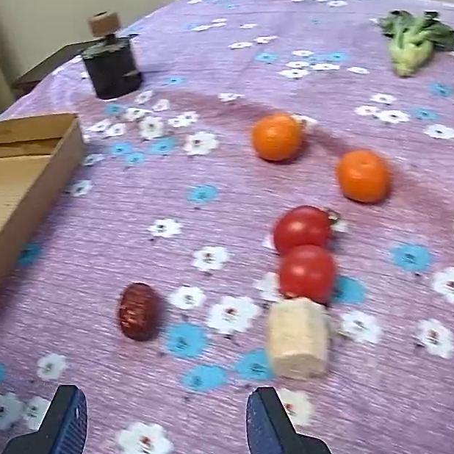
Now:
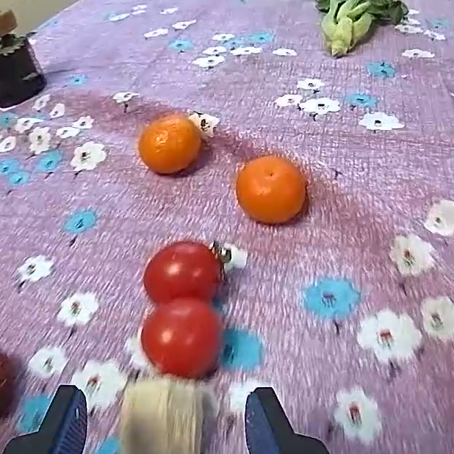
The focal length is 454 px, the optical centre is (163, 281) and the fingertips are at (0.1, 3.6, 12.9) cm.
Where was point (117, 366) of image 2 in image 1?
[250, 299]
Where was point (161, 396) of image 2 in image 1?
[302, 312]
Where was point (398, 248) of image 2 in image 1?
out of view
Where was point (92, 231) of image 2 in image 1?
[214, 201]
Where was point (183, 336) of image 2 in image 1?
[311, 272]
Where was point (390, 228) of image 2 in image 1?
out of view
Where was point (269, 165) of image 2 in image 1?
[363, 157]
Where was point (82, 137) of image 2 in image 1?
[194, 127]
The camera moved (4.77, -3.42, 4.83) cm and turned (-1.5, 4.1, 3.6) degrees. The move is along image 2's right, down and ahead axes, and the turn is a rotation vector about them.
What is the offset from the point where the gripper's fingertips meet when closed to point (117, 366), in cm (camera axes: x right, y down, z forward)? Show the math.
Match in image 1: (250, 299)
Lens distortion: small
Corrected for the turn = (250, 299) rotated by (1.5, -4.1, -3.6) degrees = (217, 283)
Disparity in x = 217 - 117 = 100 px
Pixels from centre = 217 - 163 = 54 px
Depth = (focal length * move right - pixels from centre * move ahead) / disparity = (454 * 4.77 - 54 * 4.83) / 100 = (2165.58 - 260.82) / 100 = 1904.76 / 100 = 19.0 cm
Right of the camera = (x - centre x) * depth / focal length = (117 - 163) * 19.0 / 454 = -1.9 cm
Down from the camera = (y - centre y) * depth / focal length = (366 - 281) * 19.0 / 454 = 3.6 cm
From the fingertips = (right, down, depth) - fingertips = (-1.9, 3.6, 19.0) - (0.1, 3.6, 12.9) = (-2.0, 0.0, 6.1) cm
Is that point where the fingertips would close? no
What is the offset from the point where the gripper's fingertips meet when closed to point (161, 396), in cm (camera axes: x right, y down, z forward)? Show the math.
Match in image 1: (302, 312)
Lens distortion: small
Corrected for the turn = (302, 312) rotated by (1.5, -4.1, -3.6) degrees = (268, 292)
Disparity in x = 268 - 161 = 107 px
Pixels from centre = 268 - 163 = 105 px
Depth = (focal length * move right - pixels from centre * move ahead) / disparity = (454 * 4.77 - 105 * 4.83) / 107 = (2165.58 - 507.15) / 107 = 1658.43 / 107 = 15.5 cm
Right of the camera = (x - centre x) * depth / focal length = (161 - 163) * 15.5 / 454 = -0.1 cm
Down from the camera = (y - centre y) * depth / focal length = (396 - 281) * 15.5 / 454 = 3.9 cm
From the fingertips = (right, down, depth) - fingertips = (-0.1, 3.9, 15.5) - (0.1, 3.6, 12.9) = (-0.2, 0.3, 2.6) cm
Is that point where the fingertips would close? no
